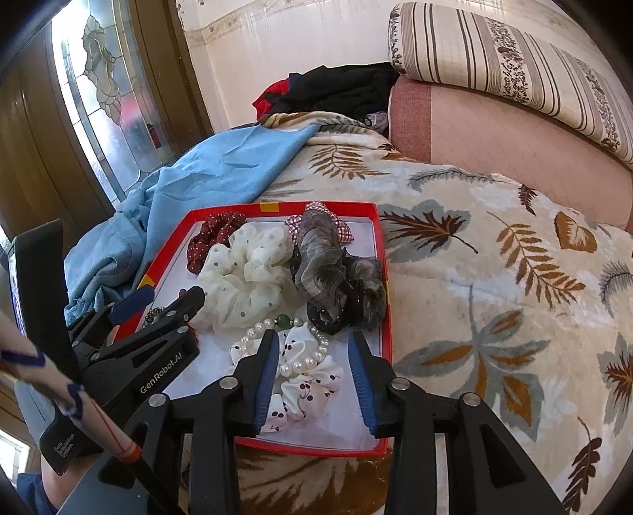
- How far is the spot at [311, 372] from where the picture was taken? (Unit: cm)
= 16
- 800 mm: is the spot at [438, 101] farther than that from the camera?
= No.
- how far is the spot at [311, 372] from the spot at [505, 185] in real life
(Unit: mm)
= 490
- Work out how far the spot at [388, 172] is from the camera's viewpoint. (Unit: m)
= 0.40
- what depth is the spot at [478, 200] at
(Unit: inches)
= 12
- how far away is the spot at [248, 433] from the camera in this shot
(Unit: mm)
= 65
